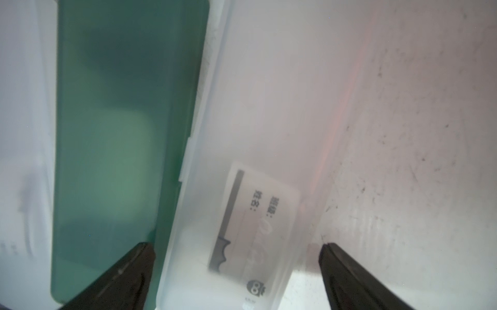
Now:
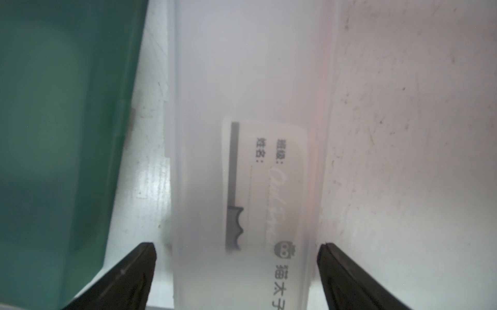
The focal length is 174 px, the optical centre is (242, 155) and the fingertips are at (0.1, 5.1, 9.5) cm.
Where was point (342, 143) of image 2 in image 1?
[382, 181]
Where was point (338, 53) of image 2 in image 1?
[370, 100]
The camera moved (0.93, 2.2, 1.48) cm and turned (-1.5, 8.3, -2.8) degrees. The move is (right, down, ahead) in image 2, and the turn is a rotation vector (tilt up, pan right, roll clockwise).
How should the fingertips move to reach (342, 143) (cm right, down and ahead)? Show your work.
Same point in image 1: (382, 181)
Lens distortion: small
With the camera's turn undone = (382, 181) rotated by (1.5, -8.3, 2.8) degrees = (343, 180)
Parallax in y = 180 - 143 = 37 px
Pixels from centre = 180 - 155 = 25 px
Depth = (focal length * move down - pixels from centre * move ahead) / parallax = (174 * 2.2 - 25 * 1.48) / 37 = (382.8 - 37) / 37 = 345.8 / 37 = 9.3 cm
Right of the camera = (x - centre x) * depth / focal length = (342 - 242) * 9.3 / 174 = 5.3 cm
Down from the camera = (y - centre y) * depth / focal length = (143 - 155) * 9.3 / 174 = -0.6 cm
Offset = (right, down, depth) - fingertips = (5.3, -0.6, 9.3) - (0.1, 5.1, 9.5) = (5.2, -5.7, -0.2) cm
Between the fingers? no
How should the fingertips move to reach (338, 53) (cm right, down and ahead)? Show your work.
Same point in image 1: (370, 100)
Lens distortion: small
With the camera's turn undone = (370, 100) rotated by (1.5, -8.3, 2.8) degrees = (338, 105)
Parallax in y = 105 - 53 = 52 px
Pixels from centre = 105 - 155 = -50 px
Depth = (focal length * move down - pixels from centre * move ahead) / parallax = (174 * 2.2 - (-50) * 1.48) / 52 = (382.8 - (-74)) / 52 = 456.8 / 52 = 8.8 cm
Right of the camera: about 4.8 cm
Down from the camera: about -4.8 cm
Offset = (right, down, depth) - fingertips = (4.8, -4.8, 8.8) - (0.1, 5.1, 9.5) = (4.7, -9.9, -0.7) cm
Between the fingers? no
